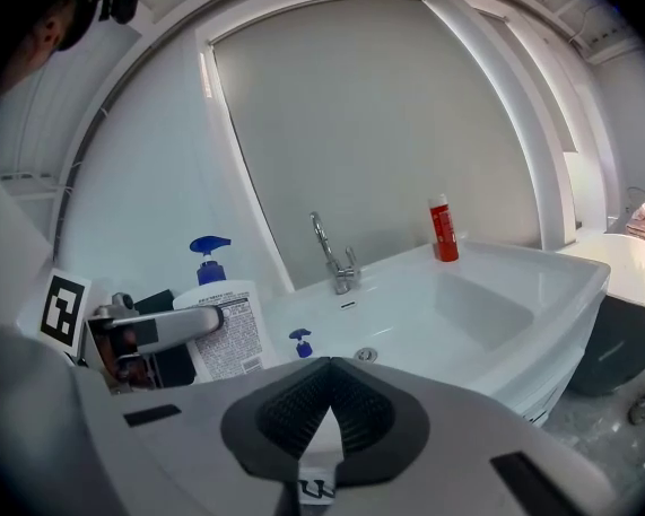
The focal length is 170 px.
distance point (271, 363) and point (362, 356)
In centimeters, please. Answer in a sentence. Between point (271, 363) and point (362, 356), the distance is 32.1 centimeters.
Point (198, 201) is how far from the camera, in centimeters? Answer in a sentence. Point (198, 201) has a depth from the camera of 58.5 centimeters.
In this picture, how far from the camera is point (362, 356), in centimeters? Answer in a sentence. The z-distance from the camera to point (362, 356) is 40.0 centimeters.
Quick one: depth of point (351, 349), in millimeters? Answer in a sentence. The camera sees point (351, 349) at a depth of 430 millimeters.
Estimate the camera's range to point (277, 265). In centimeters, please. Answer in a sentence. The distance between the lens and point (277, 265) is 74.0 centimeters.
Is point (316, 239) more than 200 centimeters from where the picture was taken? nope
